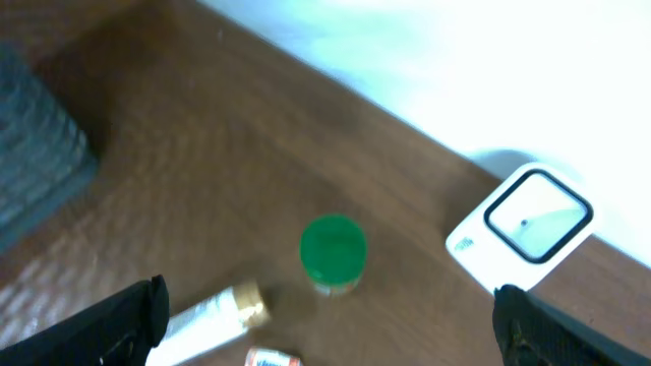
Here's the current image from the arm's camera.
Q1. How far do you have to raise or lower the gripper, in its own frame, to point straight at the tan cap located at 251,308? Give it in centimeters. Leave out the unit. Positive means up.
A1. -18

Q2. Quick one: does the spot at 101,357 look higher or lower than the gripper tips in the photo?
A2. lower

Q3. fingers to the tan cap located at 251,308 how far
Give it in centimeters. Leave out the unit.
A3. 26

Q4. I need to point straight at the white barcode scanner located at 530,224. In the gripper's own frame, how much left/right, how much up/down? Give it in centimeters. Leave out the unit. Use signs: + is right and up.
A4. [21, -11]

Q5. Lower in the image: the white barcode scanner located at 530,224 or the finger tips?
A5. the finger tips

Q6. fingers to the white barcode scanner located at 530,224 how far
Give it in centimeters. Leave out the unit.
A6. 32

